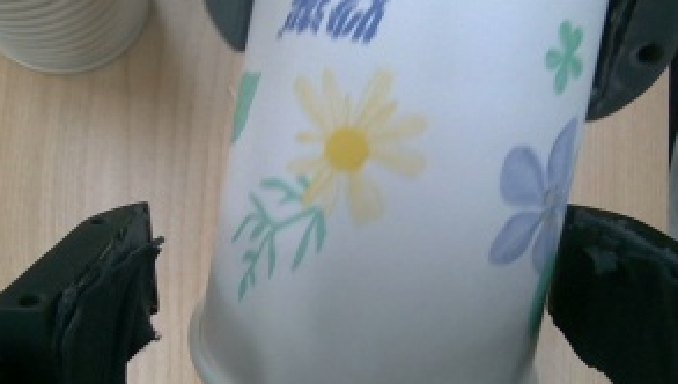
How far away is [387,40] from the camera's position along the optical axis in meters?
0.068

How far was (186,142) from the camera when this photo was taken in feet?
0.698

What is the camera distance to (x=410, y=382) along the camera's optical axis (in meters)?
0.085

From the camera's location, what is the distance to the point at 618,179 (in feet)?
0.799

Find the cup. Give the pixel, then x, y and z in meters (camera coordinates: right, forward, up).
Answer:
[392,211], at (0.007, 0.070, -0.003)

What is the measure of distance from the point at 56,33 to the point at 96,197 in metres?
0.065

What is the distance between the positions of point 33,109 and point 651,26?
0.214 metres

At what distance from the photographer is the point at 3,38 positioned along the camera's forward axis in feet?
0.588

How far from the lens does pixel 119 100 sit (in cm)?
21.1

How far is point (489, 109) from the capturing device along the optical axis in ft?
0.228

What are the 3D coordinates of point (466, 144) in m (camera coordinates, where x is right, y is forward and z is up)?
(0.017, 0.070, 0.006)

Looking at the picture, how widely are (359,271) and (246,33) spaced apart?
0.152 ft

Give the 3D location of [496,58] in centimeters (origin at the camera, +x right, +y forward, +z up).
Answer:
(2.0, 6.9, 1.7)

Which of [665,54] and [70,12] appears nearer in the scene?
[665,54]

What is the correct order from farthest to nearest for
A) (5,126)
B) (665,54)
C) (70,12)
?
(5,126)
(70,12)
(665,54)

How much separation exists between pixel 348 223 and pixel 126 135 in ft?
0.551

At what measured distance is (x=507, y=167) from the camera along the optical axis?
0.071 m

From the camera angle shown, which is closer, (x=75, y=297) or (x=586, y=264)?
(x=75, y=297)
